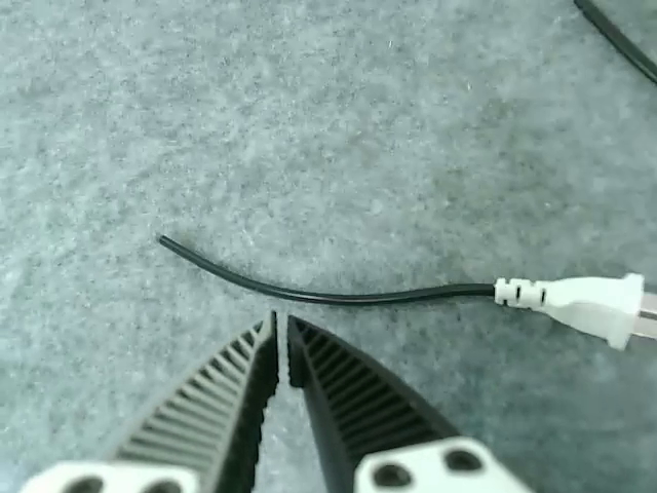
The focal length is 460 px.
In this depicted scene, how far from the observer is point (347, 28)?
0.209 m

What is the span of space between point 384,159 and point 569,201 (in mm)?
67

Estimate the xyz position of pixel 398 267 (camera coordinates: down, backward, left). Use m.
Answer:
(0.007, -0.166, -0.026)

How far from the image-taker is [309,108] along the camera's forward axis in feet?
0.649

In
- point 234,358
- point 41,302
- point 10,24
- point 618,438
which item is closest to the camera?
point 234,358

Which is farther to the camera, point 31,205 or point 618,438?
point 31,205

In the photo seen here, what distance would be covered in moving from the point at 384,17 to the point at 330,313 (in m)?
0.134

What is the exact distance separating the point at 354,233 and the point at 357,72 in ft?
0.243

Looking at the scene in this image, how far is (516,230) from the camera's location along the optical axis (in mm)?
162

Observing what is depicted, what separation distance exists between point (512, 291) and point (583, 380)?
0.109 ft

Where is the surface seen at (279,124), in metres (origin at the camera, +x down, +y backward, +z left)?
(-0.052, -0.198, 0.020)

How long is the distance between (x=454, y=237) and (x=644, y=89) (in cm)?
9.0

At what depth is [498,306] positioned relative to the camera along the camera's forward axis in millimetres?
155

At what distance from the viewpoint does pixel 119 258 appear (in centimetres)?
19.2

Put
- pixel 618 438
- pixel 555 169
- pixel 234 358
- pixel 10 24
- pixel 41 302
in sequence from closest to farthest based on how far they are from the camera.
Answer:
pixel 234 358, pixel 618 438, pixel 555 169, pixel 41 302, pixel 10 24

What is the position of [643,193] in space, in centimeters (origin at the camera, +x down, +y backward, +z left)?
(-1.8, -15.7, -10.7)

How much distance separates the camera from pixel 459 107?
183 millimetres

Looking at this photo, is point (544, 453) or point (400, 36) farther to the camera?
point (400, 36)

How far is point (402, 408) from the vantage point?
0.087 m

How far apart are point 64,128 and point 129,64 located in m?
0.045

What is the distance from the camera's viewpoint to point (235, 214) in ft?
0.616

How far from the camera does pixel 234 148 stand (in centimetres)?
19.9

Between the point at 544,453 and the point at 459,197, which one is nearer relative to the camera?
the point at 544,453
